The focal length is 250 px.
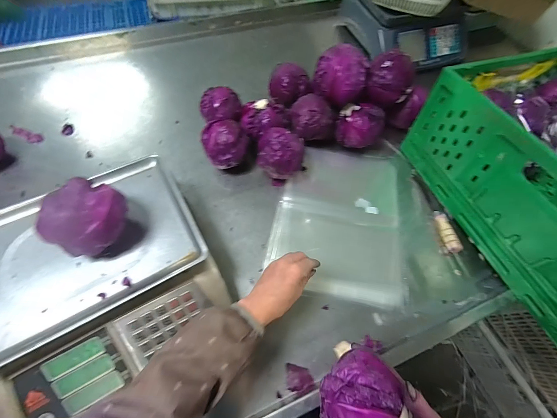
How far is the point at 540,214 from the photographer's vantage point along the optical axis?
1.342ft

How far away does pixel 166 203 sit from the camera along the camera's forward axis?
44.2cm

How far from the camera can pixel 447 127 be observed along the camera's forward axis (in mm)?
524

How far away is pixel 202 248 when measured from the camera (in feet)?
1.306

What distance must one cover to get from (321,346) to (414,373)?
99.3 cm

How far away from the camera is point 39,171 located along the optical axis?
587mm

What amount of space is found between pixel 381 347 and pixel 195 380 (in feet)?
1.095

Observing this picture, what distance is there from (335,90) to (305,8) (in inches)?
25.65

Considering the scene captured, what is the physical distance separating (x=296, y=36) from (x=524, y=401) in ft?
5.168

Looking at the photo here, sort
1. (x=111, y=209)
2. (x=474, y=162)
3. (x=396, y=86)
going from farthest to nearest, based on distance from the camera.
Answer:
(x=396, y=86)
(x=474, y=162)
(x=111, y=209)

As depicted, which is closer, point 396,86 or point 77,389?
point 77,389

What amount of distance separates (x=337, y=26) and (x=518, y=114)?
665 mm

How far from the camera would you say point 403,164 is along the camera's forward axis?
26.00 inches

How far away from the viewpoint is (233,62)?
2.613ft

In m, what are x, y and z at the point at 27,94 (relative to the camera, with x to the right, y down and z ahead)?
(-0.683, -0.313, 0.686)

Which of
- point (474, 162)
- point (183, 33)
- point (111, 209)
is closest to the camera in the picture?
point (111, 209)

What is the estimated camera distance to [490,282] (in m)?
0.515

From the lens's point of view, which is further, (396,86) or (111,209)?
(396,86)

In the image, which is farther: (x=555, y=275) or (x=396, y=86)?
(x=396, y=86)

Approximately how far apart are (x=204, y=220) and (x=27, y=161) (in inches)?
18.05

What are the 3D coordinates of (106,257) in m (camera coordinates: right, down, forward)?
(-0.273, 0.077, 0.401)

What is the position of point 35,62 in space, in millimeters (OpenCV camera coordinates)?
(-701, -425, 728)

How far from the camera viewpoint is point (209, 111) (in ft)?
1.959
